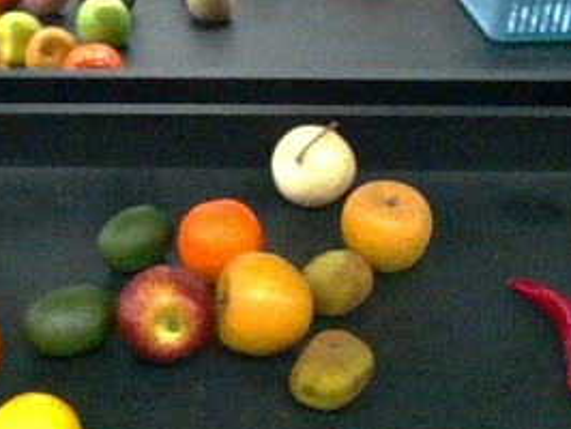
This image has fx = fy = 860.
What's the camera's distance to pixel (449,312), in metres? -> Close to 0.790 metres.
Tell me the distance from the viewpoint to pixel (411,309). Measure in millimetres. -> Roughly 790 millimetres.
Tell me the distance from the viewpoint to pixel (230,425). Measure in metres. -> Estimated at 0.660 metres.
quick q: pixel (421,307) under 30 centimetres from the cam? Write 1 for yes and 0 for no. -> 0
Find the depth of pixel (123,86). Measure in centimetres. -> Somewhere near 105.2 centimetres.
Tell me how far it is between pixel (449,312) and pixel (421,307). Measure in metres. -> Somewhere around 0.025 metres.
